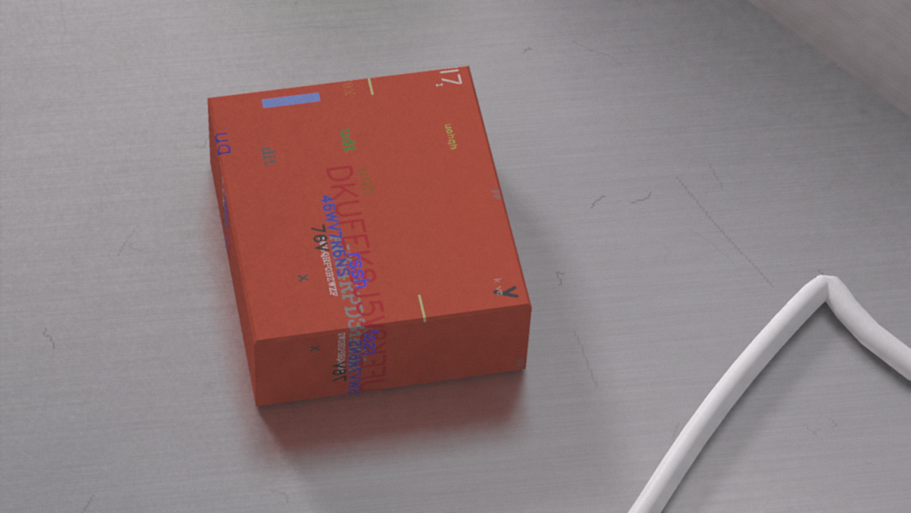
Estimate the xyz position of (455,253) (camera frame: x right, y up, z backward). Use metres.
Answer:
(0.000, 0.001, -0.768)

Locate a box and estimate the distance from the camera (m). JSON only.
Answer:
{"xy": [366, 236], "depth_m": 0.770}

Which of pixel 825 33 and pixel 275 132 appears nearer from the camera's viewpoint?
pixel 275 132

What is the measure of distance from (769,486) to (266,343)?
133 millimetres

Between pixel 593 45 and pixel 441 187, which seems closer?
pixel 441 187

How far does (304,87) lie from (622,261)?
0.097m

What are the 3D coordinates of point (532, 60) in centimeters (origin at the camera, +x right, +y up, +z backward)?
(2.2, 5.5, -84.7)

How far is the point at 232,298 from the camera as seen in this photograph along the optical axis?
0.792m

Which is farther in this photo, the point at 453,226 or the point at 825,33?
the point at 825,33

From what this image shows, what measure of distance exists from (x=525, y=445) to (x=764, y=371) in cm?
6.8

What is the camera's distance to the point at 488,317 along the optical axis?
29.89 inches

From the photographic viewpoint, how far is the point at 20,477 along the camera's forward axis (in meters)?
0.756

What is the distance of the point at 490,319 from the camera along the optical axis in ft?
2.494

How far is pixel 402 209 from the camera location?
2.545 ft

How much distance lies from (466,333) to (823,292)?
0.329ft

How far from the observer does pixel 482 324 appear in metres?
0.761

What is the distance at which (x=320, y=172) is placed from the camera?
782mm

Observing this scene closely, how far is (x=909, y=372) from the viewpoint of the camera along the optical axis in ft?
2.559
